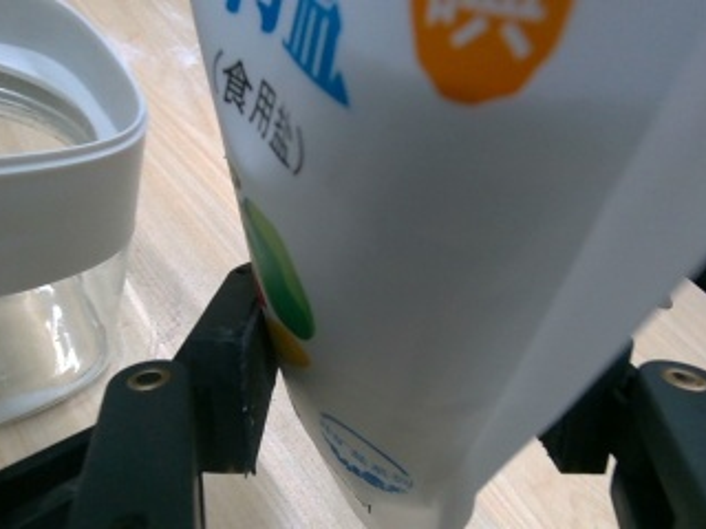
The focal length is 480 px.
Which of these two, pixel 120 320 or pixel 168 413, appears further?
pixel 120 320

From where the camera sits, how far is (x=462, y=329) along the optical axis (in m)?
0.06

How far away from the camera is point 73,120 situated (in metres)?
0.13

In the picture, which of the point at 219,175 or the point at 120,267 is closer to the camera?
the point at 120,267

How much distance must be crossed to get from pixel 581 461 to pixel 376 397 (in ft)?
0.12

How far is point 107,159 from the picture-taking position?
9.7 cm

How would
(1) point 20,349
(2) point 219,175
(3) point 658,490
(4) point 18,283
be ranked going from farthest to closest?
(2) point 219,175 → (1) point 20,349 → (4) point 18,283 → (3) point 658,490

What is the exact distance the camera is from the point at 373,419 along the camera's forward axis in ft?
0.24

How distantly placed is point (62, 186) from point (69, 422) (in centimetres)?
9.8

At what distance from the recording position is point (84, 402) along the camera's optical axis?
0.16 meters

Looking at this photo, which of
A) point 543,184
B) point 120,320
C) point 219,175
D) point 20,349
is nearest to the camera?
point 543,184

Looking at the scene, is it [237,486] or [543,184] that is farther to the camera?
[237,486]

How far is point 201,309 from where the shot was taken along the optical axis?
0.20 m

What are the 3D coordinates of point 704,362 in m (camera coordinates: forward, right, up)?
(0.363, 0.265, -0.074)

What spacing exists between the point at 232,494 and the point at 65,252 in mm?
100

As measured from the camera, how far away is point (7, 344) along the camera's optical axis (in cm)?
16.1

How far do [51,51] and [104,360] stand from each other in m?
0.10

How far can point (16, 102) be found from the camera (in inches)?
5.15

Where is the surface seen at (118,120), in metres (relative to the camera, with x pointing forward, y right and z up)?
(0.120, -0.060, 0.037)

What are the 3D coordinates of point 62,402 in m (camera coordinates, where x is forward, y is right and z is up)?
(0.157, -0.097, -0.046)

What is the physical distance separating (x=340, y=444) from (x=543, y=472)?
17.9 cm

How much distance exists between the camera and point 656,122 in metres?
0.04
